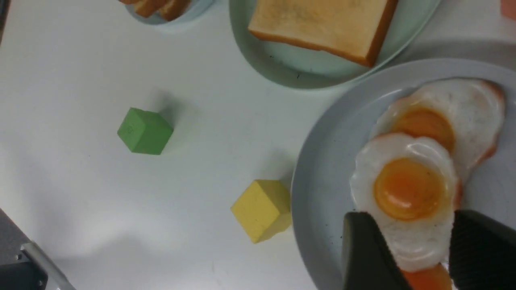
<question>Tell me the width of the green cube in the real world.</question>
<answer>0.049 m</answer>
